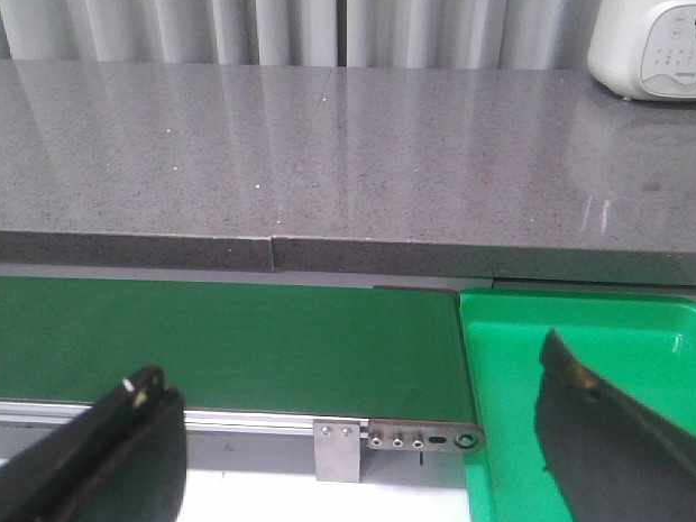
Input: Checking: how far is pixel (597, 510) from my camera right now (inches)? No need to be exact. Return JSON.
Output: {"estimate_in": 4}
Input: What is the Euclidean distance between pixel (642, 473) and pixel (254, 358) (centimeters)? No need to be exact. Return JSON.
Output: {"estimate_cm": 39}
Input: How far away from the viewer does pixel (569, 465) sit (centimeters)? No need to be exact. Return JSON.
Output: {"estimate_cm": 10}
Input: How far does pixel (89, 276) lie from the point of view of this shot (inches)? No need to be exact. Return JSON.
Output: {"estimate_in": 23}
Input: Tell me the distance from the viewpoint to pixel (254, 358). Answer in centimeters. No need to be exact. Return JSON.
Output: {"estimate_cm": 44}
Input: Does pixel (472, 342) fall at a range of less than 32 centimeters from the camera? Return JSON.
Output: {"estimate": false}
